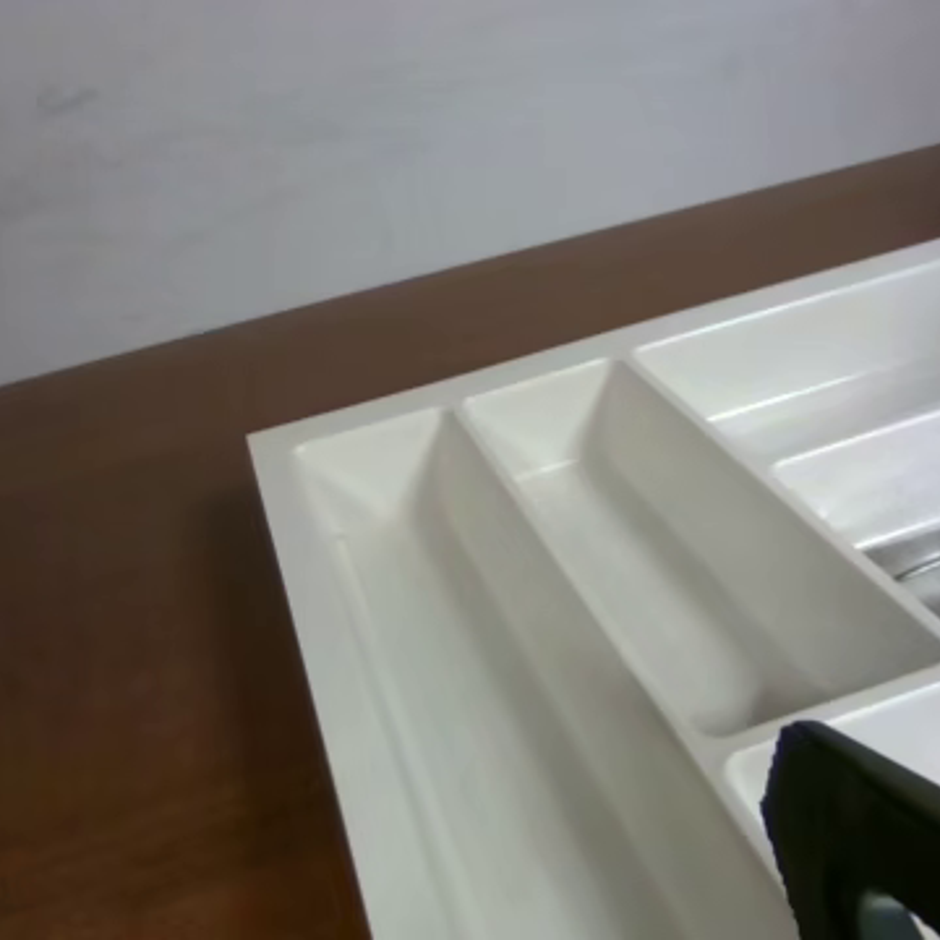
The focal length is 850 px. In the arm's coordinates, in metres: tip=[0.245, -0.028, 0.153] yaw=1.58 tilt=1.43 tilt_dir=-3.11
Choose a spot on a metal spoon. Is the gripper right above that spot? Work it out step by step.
Metal spoon: pixel (930, 549)
Where the gripper would land: below the picture
Offset right in the picture ≈ 0.187 m
Offset up in the picture ≈ 0.186 m
Picture right, in the arm's axes = (cos(yaw), sin(yaw)) = (cos(1.58), sin(1.58)) = (-0.009, 1.000)
Picture up, in the arm's axes = (-sin(yaw), cos(yaw)) = (-1.000, -0.009)
Move = offset right × picture right + offset up × picture up = 0.187 × (-0.009, 1.000) + 0.186 × (-1.000, -0.009) = (-0.188, 0.185) m
Goal = tip + move = (0.245, -0.028) + (-0.188, 0.185) = (0.057, 0.157) m
Length of the move = √((-0.188)² + 0.185²) = 0.264 m
Lined up (within 0.02 m)? 0.264 ≥ 0.02, so no
